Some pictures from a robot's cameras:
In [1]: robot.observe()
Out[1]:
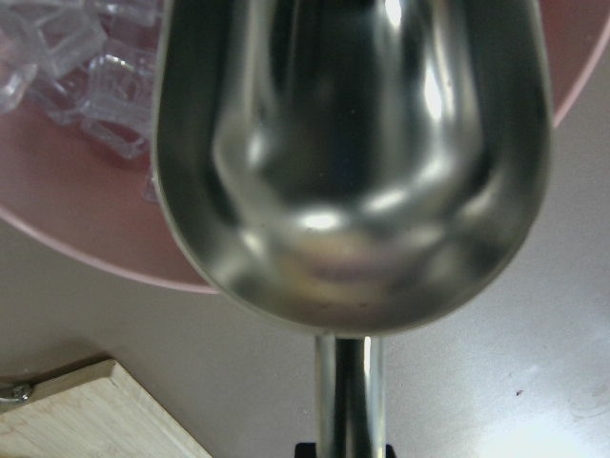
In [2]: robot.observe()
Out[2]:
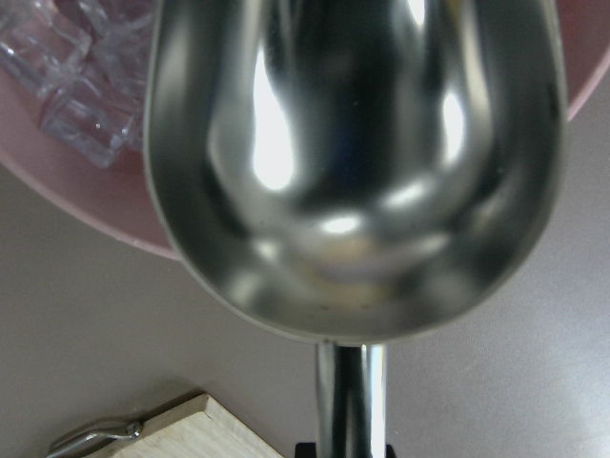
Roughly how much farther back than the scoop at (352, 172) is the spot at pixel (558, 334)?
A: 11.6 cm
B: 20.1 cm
B
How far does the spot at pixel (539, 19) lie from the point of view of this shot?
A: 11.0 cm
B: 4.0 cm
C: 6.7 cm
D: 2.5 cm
A
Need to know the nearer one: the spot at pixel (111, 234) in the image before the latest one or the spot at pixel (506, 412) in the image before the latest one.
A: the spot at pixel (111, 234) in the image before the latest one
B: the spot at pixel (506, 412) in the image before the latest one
A
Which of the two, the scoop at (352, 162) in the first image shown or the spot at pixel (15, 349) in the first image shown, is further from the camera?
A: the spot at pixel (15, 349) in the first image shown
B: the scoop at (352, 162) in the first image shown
A
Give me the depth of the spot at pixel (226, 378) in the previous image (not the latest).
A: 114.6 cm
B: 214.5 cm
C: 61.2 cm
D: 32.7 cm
D
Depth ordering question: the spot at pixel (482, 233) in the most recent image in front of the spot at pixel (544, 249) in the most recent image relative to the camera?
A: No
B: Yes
B
